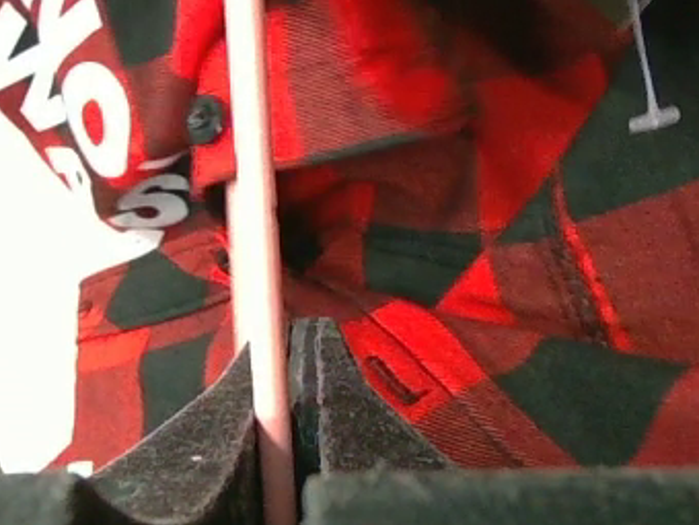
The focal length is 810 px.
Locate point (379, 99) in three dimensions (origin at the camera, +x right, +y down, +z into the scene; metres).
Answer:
(0.006, -0.032, 0.157)

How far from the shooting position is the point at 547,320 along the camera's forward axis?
0.189 m

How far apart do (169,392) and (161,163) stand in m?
0.070

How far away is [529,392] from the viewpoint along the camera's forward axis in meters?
0.177

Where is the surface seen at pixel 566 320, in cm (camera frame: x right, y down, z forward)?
(4.9, 1.3, 18.5)

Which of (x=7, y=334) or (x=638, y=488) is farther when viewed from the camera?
(x=7, y=334)

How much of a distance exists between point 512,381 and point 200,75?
0.107 meters

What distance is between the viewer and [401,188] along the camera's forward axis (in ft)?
0.711

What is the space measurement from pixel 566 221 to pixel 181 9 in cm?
10.4

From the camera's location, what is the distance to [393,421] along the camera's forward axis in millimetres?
95

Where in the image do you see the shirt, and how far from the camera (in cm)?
(535, 147), 19.4 cm

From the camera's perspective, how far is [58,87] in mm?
261

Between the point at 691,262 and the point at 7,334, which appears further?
the point at 7,334

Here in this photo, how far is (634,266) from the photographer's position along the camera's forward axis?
0.578 feet

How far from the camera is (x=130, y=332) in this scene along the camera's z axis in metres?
0.272

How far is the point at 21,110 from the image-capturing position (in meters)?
0.289

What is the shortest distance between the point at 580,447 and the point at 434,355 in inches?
1.65

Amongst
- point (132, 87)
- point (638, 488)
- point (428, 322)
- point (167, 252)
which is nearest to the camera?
point (638, 488)
